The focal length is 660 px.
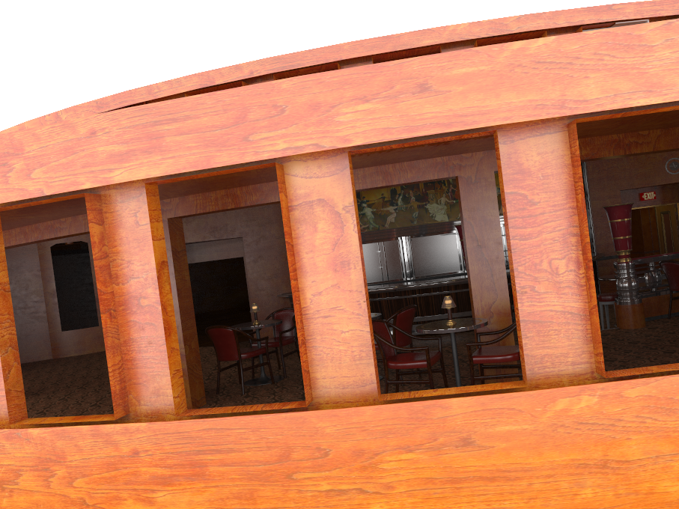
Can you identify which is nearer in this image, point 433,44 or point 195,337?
point 433,44

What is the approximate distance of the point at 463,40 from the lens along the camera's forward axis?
6.35 meters

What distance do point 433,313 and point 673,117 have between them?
7840 millimetres

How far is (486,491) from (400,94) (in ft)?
7.39

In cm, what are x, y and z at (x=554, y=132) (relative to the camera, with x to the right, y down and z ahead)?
(123, -70, 381)

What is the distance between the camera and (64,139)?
412 centimetres

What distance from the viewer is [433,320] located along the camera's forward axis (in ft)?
42.7

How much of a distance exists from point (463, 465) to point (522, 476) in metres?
0.32

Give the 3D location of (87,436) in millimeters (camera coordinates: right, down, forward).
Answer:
(-1583, 1148, 4169)

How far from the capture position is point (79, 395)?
8819 millimetres

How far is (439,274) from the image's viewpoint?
16.0 meters

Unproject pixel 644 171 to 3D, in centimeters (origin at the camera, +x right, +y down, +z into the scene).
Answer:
(717, -196, 1558)

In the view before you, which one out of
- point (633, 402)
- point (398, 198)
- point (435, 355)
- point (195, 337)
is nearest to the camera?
point (633, 402)

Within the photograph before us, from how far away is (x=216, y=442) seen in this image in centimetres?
394

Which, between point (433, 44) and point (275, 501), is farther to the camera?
point (433, 44)

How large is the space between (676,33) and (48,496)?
15.3 feet

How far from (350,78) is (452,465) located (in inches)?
88.1

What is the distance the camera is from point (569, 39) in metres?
3.59

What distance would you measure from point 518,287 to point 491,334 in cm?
232

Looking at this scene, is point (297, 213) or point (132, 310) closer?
point (297, 213)

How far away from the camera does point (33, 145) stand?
419 cm

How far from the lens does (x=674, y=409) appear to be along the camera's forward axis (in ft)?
11.8

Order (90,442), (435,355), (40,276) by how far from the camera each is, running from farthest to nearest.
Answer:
1. (40,276)
2. (435,355)
3. (90,442)
